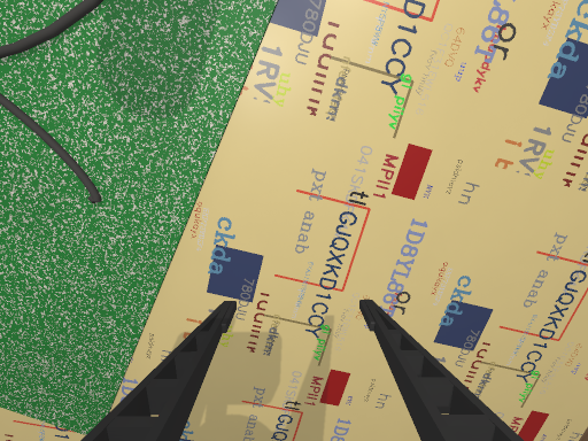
Exercise: find the lateral displacement from the fingertips to pixel (151, 333). Answer in centimeters. Spell it out. left: eleven centimetres
What left/right and up/down correction puts pixel (373, 195) dead ahead of the jaws in centimeters? Spell it out. right: five centimetres and up: five centimetres
Figure out whether pixel (557, 419) lies left or right of the hand. right
Compute the depth of pixel (557, 419) in camera coordinates. Answer in centimeters. Spell it out. twenty-two centimetres
Vertical offset of pixel (151, 333) w.r.t. gripper axis, end-effector frame. Answer in centimeters. Spell it out. down: five centimetres
